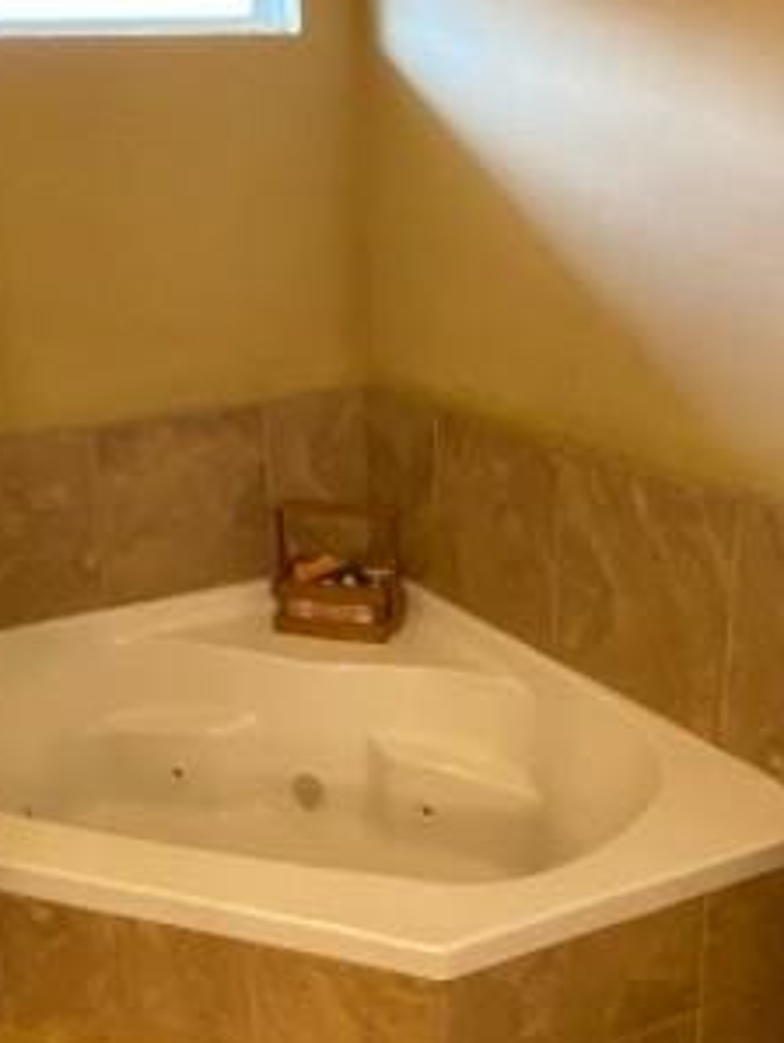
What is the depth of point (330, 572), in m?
2.705
